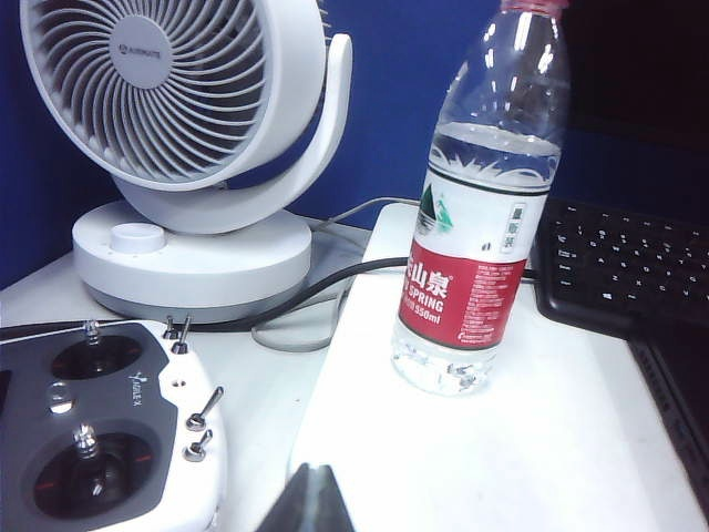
how much do we shift the wrist sideways to center the fingers on the remote controller
10.5 cm left
how far is the separate black keyboard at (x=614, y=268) off the gripper centerline, left or right?
21.5 cm right
Is the separate black keyboard still farther away than 20 cm along the line the tool tip is pointing?
Yep
After a 5 cm push forward along its pointing axis, is the end effector still shy of the remote controller?
Yep
